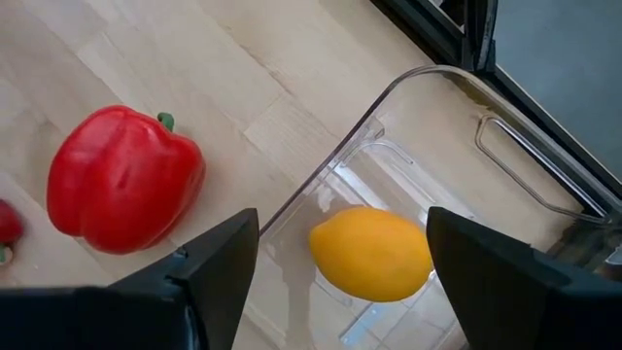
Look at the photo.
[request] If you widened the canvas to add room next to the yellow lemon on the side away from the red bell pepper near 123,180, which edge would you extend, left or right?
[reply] right
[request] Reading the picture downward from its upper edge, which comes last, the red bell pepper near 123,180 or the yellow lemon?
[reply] the yellow lemon
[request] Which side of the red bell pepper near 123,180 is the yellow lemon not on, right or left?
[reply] left
